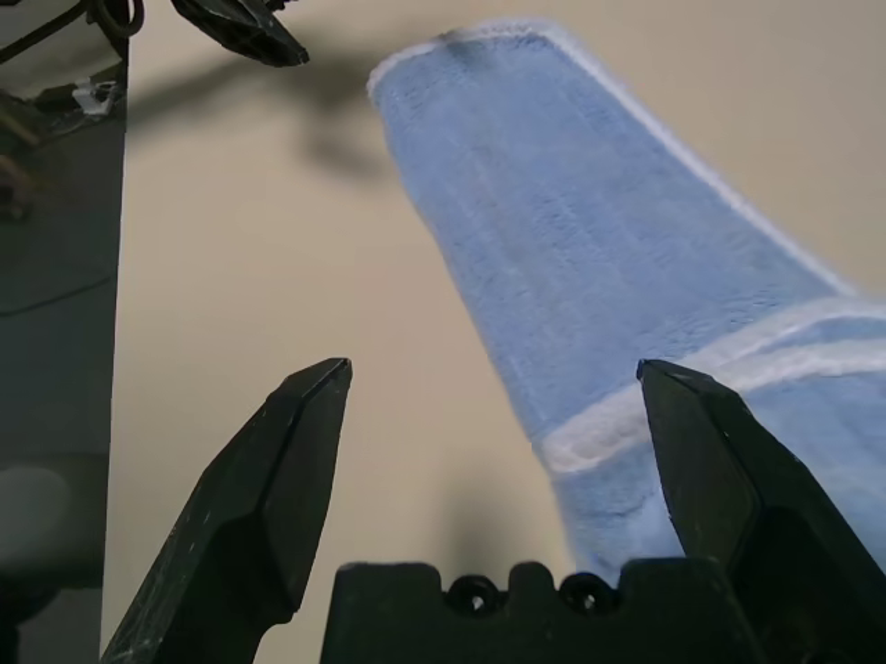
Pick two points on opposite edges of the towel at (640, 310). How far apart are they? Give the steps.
True size ≈ 10.4 cm
Endpoints: (500, 375), (791, 241)
Size in the image = √((791 − 500)² + (375 − 241)²) = 320 px
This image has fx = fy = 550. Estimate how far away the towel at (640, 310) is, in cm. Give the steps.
Distance from the camera = focal length × true size ÷ size in the image = 550 × 10.4 ÷ 320 = 17.9 cm
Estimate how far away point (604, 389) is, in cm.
15.9
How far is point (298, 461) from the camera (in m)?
0.09
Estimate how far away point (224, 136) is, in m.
0.28
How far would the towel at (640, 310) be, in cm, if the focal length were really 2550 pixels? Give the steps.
Distance from the camera = focal length × true size ÷ size in the image = 2550 × 10.4 ÷ 320 = 82.9 cm
